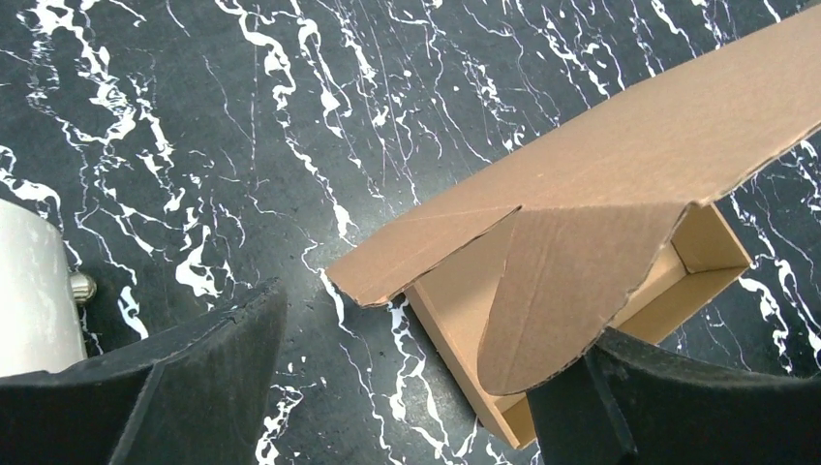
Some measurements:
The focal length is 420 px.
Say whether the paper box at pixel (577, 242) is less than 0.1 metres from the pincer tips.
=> yes
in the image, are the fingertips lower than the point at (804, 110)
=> Yes.
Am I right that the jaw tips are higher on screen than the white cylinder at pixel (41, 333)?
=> Yes.
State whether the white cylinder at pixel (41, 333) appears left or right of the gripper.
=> It's left for the white cylinder at pixel (41, 333).
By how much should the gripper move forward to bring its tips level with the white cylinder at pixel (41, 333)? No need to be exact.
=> 1 centimetre or so.
